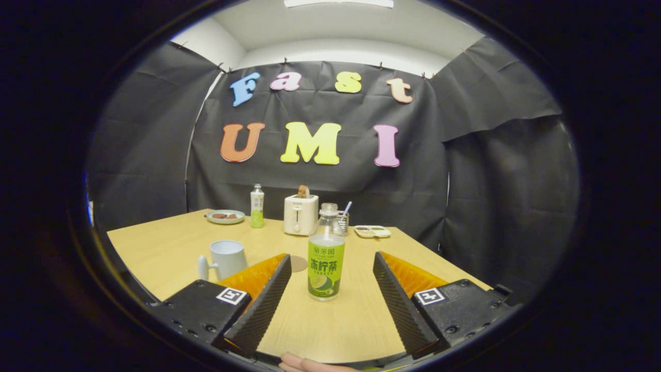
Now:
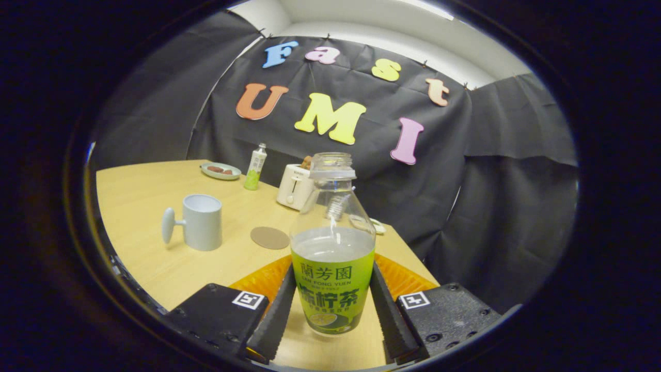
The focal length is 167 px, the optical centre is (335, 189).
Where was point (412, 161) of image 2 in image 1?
[396, 163]
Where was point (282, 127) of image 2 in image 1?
[270, 163]
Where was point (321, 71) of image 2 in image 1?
[289, 98]
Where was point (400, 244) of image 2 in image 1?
[409, 241]
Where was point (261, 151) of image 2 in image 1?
[258, 191]
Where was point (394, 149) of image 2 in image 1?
[377, 157]
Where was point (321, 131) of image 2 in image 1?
[306, 158]
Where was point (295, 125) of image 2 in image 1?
[281, 158]
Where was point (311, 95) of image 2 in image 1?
[287, 125]
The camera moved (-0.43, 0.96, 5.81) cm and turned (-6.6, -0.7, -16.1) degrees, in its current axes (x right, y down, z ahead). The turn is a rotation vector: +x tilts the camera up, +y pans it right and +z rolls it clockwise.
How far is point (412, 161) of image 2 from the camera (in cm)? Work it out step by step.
Same point in image 1: (396, 163)
Lens distortion: too large to triangulate
Depth ≈ 86.9 cm
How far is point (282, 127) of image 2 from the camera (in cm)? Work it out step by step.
Same point in image 1: (270, 163)
Lens distortion: too large to triangulate
Depth ≈ 84.2 cm
